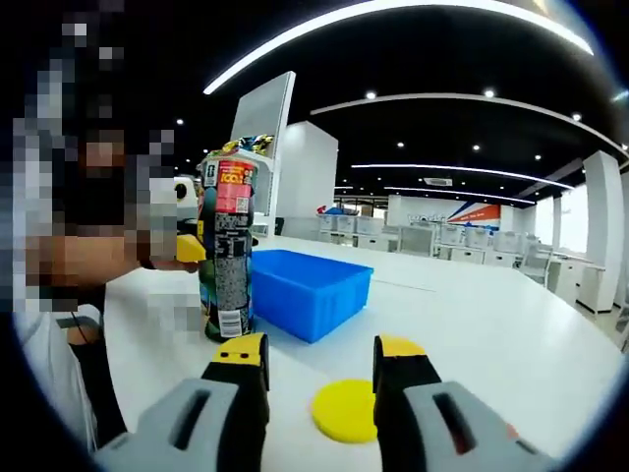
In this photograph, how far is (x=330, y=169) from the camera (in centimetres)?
364.2

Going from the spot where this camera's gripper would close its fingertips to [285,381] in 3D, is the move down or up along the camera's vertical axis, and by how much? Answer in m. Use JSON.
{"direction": "down", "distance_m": 0.080}

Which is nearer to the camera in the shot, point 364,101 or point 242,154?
point 242,154

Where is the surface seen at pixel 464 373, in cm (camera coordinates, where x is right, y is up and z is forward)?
(15.5, -15.1, 15.3)

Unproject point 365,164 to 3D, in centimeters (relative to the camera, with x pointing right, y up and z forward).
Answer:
(102.4, 184.8, 501.1)

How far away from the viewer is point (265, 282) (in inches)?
10.31

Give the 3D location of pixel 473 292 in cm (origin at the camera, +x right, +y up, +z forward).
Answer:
(39.3, -14.7, 43.3)

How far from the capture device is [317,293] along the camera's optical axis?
0.22 metres

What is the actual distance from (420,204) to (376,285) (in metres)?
5.63

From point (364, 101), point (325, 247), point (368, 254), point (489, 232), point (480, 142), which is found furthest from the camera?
point (480, 142)

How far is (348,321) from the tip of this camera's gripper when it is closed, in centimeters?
19.0

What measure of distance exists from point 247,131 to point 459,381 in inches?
73.75

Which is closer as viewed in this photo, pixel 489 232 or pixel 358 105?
pixel 489 232

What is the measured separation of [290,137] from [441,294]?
3.23 m

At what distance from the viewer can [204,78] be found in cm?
190.8

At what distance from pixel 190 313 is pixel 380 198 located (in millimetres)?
5547

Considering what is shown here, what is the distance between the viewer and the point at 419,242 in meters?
2.21

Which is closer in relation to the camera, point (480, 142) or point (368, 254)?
point (368, 254)

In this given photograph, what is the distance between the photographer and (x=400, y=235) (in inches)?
93.14

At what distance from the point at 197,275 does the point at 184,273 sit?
1.55 inches

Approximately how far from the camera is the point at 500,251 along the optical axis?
5.667 ft

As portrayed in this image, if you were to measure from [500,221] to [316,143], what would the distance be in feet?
19.10

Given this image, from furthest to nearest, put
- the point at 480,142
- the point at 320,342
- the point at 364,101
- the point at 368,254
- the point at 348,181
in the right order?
the point at 348,181 > the point at 480,142 > the point at 364,101 > the point at 368,254 > the point at 320,342

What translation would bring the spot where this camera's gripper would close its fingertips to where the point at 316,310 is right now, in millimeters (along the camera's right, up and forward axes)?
(-20, -27, 95)

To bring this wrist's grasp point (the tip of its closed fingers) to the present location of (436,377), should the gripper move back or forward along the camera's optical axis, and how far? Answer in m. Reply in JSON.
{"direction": "back", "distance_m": 0.070}

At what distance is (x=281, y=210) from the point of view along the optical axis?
304.6 cm

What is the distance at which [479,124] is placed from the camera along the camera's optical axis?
2.43m
